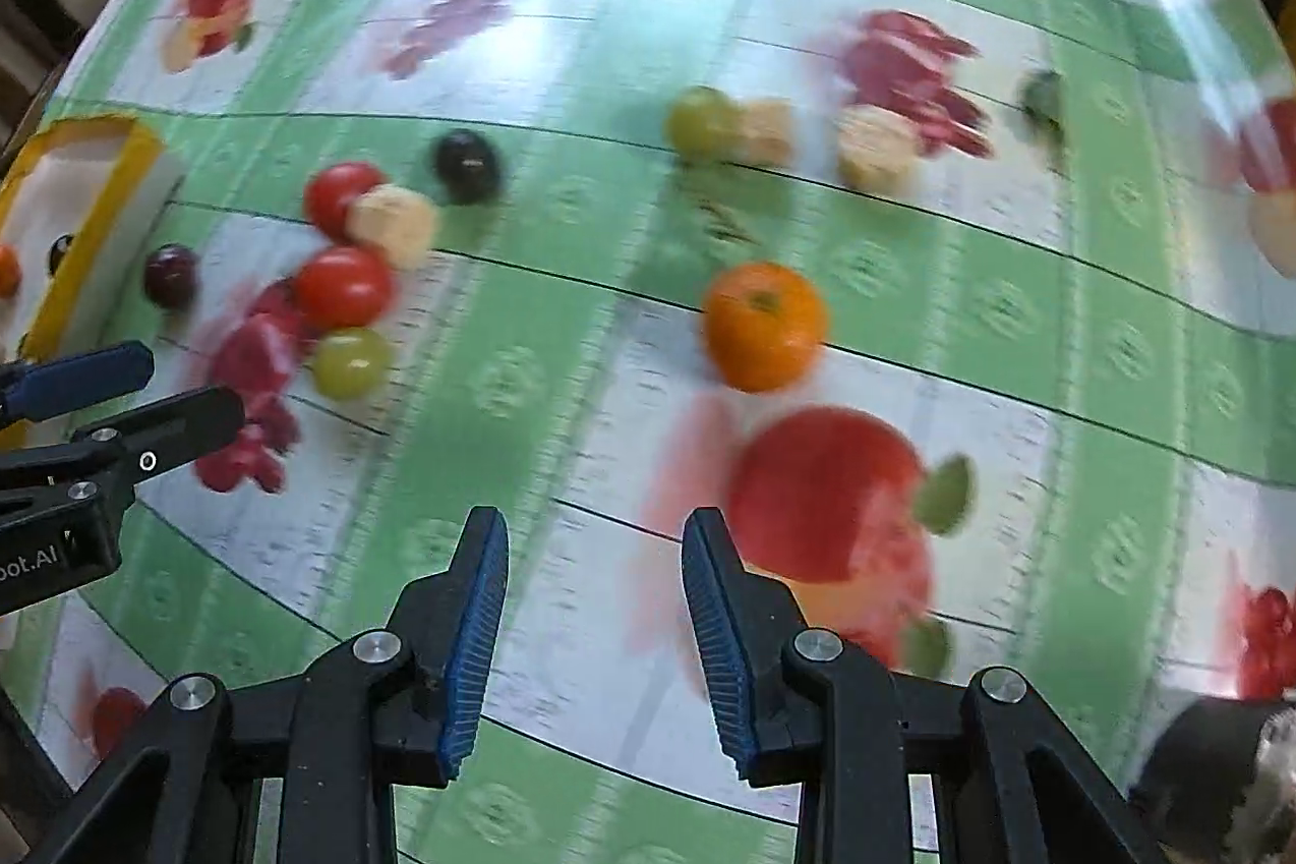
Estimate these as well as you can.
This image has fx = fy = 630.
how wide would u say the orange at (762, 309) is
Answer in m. 0.03
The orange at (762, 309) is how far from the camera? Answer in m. 0.16
